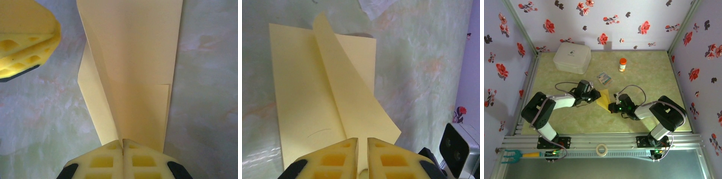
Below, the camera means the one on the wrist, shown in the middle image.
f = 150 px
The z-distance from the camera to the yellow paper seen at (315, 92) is 0.114 metres.
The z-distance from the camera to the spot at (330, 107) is 0.126 metres.
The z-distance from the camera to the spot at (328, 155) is 0.072 metres.
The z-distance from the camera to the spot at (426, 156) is 0.195 metres.
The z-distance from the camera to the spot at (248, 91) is 0.083 metres.
